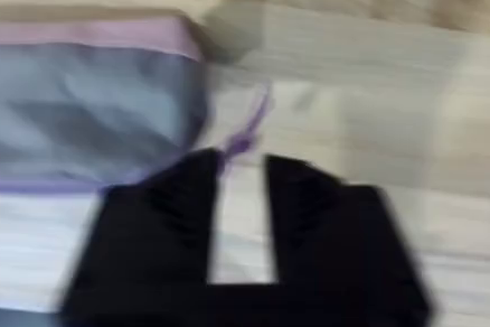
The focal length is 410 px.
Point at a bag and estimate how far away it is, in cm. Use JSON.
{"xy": [44, 100], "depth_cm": 20.7}
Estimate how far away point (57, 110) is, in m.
0.207
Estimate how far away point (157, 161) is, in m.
0.219
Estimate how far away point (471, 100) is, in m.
0.263
